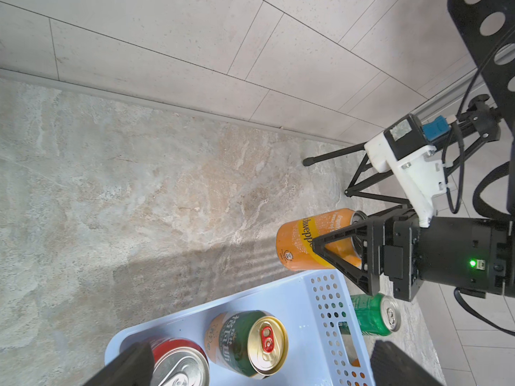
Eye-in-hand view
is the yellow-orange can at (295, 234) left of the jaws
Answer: No.
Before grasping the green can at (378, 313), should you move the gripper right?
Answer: Yes.
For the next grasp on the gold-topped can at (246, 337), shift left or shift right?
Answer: Left.
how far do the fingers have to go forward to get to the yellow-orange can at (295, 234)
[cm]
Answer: 19.2 cm.
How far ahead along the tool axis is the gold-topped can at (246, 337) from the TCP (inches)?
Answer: 4.0 in.
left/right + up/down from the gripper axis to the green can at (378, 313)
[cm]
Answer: Right 18.3 cm, down 21.4 cm.
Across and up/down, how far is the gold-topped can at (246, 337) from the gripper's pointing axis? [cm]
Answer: Left 1.8 cm, down 12.7 cm.
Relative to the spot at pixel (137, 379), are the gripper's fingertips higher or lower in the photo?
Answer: Higher.
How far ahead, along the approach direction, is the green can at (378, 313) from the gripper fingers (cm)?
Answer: 20.7 cm.
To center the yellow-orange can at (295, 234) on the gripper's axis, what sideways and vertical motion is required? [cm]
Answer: Right 4.0 cm, down 6.7 cm.
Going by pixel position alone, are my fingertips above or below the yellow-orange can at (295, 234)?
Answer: Below.
